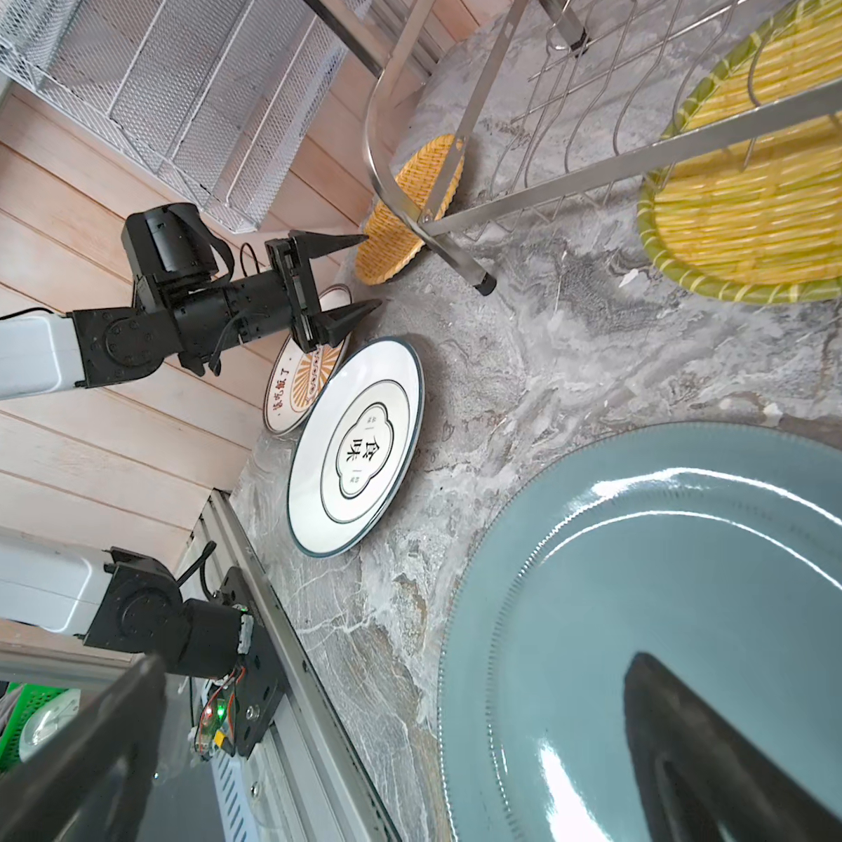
Which side of the yellow woven-pattern plate seen at (839, 217) do I nudge, left or right, so it ends up closer to the middle of the image?
=> Right
To drag the yellow woven-pattern plate seen at (839, 217) away from the centre of the photo, which way should it be pulled, left or right?
=> Right
